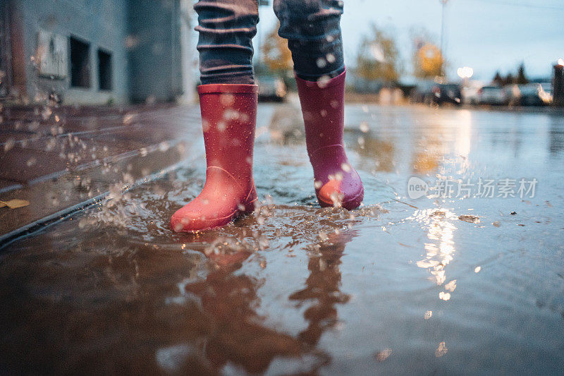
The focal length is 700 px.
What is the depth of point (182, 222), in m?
1.106
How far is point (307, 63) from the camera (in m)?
1.204
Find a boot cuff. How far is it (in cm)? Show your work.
Position in the image: (228, 88)
Opposite edges: (198, 88), (258, 88)
Apparent size = 258 - 198 = 60 px
Actual size ≈ 10.0 cm
Distance from the camera = focal length · actual size / apparent size = 700 · 10.0 / 60 = 116.7 cm
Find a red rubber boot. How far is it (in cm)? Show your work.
Position in the image: (224, 159)
Opposite edges: (211, 228), (237, 85)
Apparent size = √((237 - 211)² + (228 - 85)²) = 145 px
Actual size ≈ 24.2 cm
Distance from the camera = focal length · actual size / apparent size = 700 · 24.2 / 145 = 116.8 cm
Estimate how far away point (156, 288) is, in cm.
100.2
